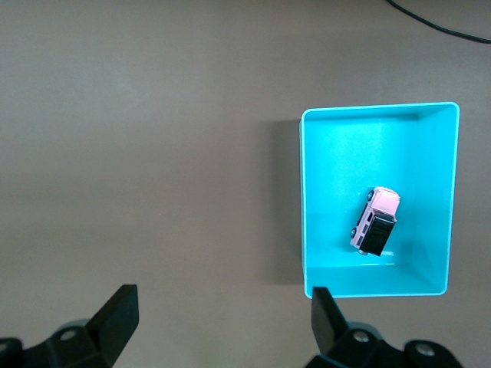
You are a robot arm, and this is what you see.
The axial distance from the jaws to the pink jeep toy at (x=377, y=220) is 14.3 inches.
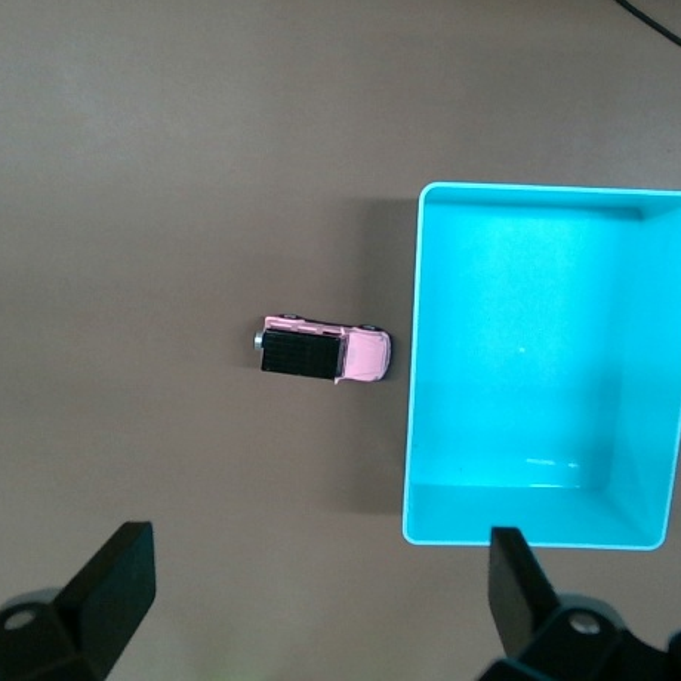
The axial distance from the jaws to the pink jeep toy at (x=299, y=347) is 14.7 inches.
